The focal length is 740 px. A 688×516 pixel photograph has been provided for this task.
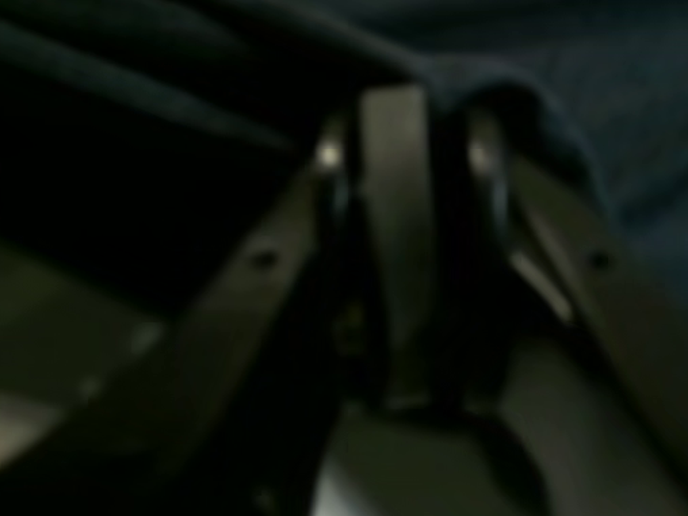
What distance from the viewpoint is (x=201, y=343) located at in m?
0.072

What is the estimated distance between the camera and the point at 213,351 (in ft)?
0.234

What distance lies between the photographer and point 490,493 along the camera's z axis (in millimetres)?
159

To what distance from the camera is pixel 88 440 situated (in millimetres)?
62
